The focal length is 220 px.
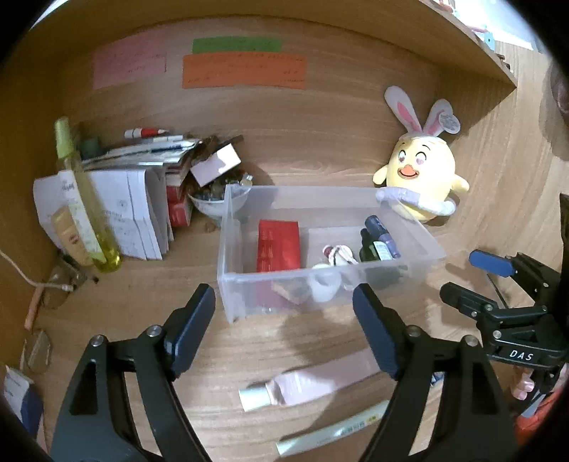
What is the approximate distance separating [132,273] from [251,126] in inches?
11.98

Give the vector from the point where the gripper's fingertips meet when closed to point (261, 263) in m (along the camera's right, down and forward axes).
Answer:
(-0.027, 0.006, 0.132)

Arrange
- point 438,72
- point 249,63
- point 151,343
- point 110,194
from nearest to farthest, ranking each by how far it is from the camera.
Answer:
1. point 151,343
2. point 110,194
3. point 249,63
4. point 438,72

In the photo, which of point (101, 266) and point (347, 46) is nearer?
point (101, 266)

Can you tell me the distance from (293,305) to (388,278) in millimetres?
109

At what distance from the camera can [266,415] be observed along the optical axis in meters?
0.139

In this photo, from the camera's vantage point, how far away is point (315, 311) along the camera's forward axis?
0.773 feet

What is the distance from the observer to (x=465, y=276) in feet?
0.926

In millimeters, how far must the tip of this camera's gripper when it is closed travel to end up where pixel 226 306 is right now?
89

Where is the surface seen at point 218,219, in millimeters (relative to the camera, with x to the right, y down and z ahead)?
(-107, -16, 341)

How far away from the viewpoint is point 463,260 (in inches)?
12.39

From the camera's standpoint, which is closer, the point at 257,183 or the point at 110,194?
the point at 110,194

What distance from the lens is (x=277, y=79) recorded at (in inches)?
12.03

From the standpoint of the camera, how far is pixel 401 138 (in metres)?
0.374

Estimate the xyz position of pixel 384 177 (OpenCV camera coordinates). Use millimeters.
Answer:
(223, -117, 439)

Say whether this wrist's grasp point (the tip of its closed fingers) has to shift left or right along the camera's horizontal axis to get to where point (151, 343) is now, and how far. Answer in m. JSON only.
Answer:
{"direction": "left", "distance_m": 0.048}

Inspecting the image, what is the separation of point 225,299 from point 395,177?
0.373 m

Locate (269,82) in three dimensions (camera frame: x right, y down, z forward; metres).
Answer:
(-0.025, -0.248, 0.307)

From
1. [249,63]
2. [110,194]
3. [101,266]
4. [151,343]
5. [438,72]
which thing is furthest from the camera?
[438,72]

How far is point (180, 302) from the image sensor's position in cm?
22.6

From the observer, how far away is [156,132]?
0.952 ft

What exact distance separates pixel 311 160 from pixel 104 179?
0.357 m

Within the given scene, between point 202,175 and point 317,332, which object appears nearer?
point 317,332

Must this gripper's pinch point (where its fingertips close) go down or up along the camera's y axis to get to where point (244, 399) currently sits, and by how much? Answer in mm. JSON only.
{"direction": "down", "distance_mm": 102}

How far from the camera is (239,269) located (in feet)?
0.858

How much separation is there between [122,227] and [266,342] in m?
0.232

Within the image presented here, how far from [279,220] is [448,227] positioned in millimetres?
386
